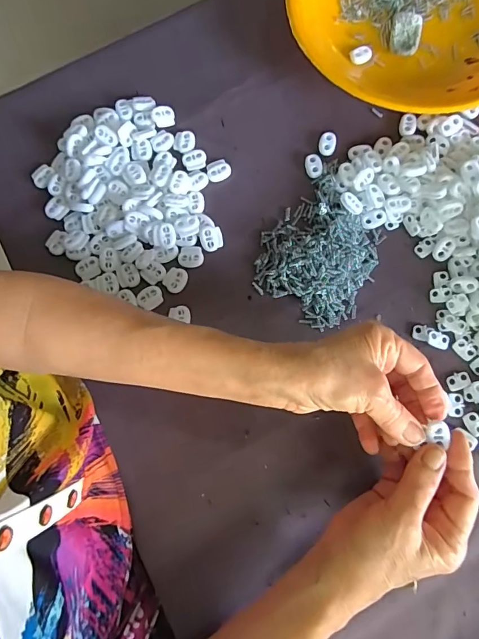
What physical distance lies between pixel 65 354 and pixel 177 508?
15.1 cm

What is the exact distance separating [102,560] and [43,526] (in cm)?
8.0

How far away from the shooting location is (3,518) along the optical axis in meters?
0.226

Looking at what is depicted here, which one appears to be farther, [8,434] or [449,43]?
[449,43]

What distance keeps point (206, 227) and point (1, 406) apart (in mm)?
205

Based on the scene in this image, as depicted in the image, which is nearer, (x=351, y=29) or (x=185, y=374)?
(x=185, y=374)

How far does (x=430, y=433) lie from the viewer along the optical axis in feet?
0.911

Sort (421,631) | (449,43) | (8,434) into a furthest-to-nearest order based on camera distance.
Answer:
(449,43)
(421,631)
(8,434)

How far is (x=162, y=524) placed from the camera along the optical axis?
1.103 feet

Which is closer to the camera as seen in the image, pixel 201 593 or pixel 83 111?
pixel 201 593

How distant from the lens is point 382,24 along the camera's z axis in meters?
0.395

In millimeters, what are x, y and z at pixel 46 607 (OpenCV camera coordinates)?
(-108, 162, 250)

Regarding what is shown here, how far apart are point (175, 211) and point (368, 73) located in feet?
0.752

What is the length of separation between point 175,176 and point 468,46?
0.310 meters

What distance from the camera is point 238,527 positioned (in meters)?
0.332

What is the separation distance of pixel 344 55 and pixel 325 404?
339 mm

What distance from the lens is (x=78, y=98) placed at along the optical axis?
0.416 meters

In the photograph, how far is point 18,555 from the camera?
9.31 inches

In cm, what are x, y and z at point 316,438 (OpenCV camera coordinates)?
(6.3, 9.5, 33.7)

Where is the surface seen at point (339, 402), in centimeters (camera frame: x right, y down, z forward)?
(6.2, 5.0, 25.4)

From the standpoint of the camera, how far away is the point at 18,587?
233mm

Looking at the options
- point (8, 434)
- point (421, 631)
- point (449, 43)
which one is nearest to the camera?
point (8, 434)

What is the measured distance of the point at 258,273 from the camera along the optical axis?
0.366m
